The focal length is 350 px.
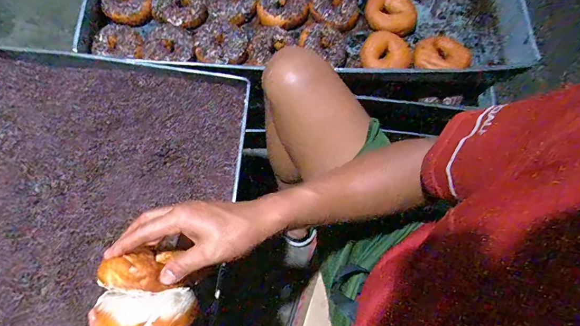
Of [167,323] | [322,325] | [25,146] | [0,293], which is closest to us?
[167,323]

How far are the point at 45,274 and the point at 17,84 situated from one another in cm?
31.3

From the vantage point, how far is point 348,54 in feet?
2.26

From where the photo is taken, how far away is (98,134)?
0.55 metres

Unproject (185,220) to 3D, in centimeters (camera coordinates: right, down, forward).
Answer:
(-10.3, 5.6, 33.4)

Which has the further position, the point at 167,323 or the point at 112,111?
the point at 112,111

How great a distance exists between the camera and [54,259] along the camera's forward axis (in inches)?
18.73

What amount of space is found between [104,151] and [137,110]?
0.271 feet

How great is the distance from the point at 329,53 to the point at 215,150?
28.9cm

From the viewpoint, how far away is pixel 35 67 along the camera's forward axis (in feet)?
1.85

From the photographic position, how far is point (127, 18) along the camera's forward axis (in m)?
0.65

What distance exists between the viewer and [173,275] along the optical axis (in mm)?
334

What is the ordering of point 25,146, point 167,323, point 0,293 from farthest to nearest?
1. point 25,146
2. point 0,293
3. point 167,323

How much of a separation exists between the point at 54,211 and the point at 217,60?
362 millimetres

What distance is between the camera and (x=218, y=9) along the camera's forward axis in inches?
26.75

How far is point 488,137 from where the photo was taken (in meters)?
0.33

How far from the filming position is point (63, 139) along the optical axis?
0.54 metres

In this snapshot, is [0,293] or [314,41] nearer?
[0,293]

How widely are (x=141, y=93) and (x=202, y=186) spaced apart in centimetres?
19.1

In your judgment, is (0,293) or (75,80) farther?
(75,80)

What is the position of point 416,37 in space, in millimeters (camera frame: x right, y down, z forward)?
(258, -257, 718)

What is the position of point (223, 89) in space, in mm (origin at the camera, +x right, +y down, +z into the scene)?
(-109, -120, 557)
